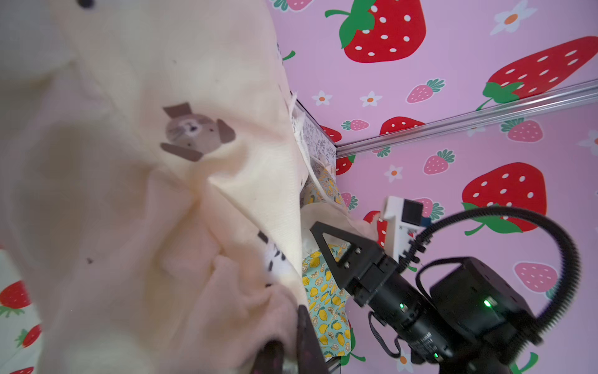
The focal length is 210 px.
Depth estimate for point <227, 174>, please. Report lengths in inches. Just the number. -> 3.9
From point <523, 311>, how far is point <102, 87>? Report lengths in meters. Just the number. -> 0.315
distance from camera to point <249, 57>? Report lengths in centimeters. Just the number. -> 12.2
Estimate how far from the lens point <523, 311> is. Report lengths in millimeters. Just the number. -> 178
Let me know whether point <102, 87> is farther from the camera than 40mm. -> yep
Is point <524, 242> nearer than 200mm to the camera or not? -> nope
